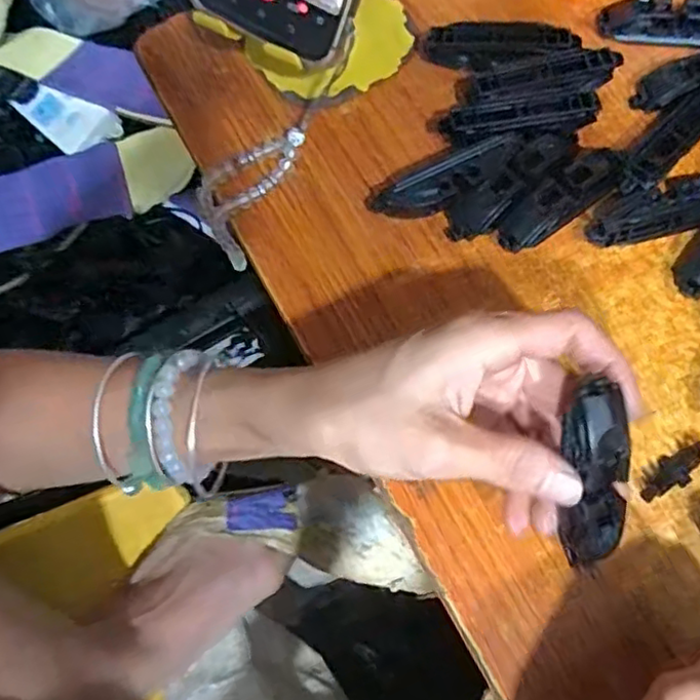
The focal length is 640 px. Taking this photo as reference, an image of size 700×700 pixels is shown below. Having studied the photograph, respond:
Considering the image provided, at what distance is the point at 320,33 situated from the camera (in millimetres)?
300

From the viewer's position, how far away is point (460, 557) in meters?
0.263

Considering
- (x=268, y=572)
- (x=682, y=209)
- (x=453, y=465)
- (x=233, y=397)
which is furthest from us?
(x=268, y=572)

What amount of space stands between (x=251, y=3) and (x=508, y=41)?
13.3 cm

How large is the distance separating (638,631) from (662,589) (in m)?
0.020

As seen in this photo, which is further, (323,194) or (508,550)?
(323,194)

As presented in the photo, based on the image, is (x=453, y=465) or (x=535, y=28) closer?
(x=453, y=465)

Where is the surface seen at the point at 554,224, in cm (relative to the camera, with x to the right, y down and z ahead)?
(10.2, -6.2, 30.4)

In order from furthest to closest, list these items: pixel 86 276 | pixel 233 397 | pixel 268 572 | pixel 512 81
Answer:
pixel 86 276 → pixel 268 572 → pixel 512 81 → pixel 233 397

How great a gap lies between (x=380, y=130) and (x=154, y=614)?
336 mm

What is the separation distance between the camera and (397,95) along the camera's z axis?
13.89 inches

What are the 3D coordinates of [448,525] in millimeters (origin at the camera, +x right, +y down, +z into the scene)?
(43, 75, 269)

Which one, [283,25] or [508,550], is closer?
[508,550]

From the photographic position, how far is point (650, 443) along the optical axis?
0.881 ft

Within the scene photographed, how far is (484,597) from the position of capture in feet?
0.842

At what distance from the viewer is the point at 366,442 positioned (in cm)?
22.2

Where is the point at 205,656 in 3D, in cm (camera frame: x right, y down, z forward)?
(-9.8, 21.5, 45.9)

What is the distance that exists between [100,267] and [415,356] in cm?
57.5

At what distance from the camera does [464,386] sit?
0.732 ft

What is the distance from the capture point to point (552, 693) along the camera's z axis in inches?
9.41

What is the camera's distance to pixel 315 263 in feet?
1.070

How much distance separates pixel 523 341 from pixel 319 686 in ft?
1.317

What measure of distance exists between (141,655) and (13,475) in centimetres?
17.1
